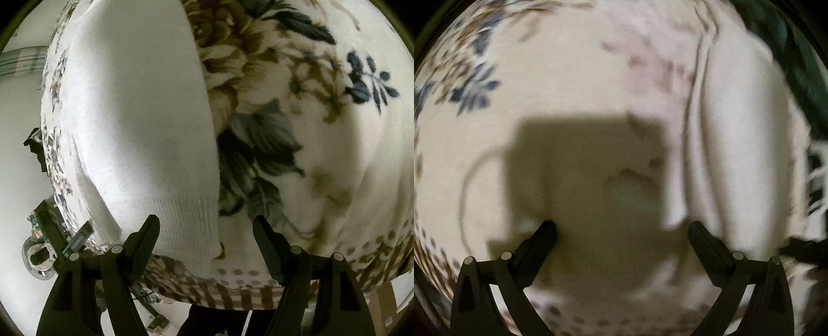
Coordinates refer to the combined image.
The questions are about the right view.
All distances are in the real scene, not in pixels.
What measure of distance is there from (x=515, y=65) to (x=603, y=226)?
133 mm

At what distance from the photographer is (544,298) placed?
0.076 meters

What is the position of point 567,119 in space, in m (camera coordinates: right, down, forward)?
(-0.032, -0.034, 0.087)

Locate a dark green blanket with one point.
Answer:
(794, 56)

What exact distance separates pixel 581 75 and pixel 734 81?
0.435 ft

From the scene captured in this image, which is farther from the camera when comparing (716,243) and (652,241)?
(652,241)

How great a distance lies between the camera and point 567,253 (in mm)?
83

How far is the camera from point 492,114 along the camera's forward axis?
0.073m

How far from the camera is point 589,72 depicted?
0.090 metres

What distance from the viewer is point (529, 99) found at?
0.081 m

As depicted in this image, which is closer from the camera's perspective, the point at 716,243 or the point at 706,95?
the point at 716,243

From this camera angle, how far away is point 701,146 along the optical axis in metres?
0.094

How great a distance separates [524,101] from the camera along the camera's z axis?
0.262 ft

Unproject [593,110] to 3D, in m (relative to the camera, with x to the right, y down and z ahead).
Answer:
(-0.017, -0.041, 0.091)

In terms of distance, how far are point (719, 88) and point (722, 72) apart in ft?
0.086

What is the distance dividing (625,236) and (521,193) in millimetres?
68

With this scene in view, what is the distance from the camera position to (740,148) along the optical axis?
3.53 inches
